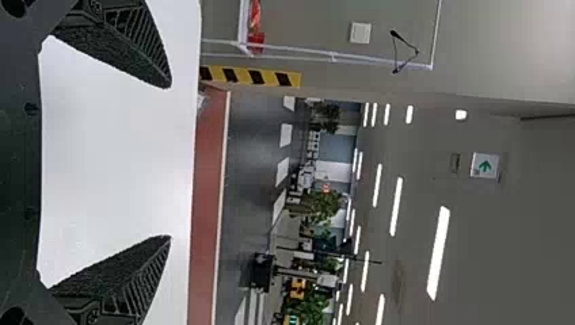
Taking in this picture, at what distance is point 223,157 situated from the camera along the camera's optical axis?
3.032 meters

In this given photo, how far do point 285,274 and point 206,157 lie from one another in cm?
339.6

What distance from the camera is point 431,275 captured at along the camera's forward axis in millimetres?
3971

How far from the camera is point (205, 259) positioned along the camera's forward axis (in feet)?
9.606

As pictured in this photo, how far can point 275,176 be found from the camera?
6516 millimetres

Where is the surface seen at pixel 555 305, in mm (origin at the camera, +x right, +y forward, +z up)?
(1829, 1996, -988)

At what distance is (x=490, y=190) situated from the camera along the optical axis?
289.8 centimetres

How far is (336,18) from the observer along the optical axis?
1.898 metres

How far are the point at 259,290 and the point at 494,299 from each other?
3.585m

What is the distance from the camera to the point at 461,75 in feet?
5.977

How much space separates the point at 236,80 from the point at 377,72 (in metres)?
0.958

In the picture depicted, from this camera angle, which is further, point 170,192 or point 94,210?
point 170,192

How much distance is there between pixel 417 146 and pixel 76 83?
5.726 metres

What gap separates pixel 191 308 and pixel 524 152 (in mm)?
3238

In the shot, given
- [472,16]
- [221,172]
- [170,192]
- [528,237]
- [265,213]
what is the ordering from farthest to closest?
[265,213] → [221,172] → [528,237] → [472,16] → [170,192]

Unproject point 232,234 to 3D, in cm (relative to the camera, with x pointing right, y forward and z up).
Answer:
(-69.8, 371.8, -93.5)

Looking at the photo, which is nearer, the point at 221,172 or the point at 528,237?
the point at 528,237

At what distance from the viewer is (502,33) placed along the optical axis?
1770 millimetres

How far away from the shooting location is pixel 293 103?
8.117 metres

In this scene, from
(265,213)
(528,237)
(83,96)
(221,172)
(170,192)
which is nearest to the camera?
(83,96)

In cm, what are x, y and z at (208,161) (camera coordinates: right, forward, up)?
(-74.3, 274.5, -0.5)

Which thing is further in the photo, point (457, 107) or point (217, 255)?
point (217, 255)

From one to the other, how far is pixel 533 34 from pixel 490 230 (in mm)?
1864
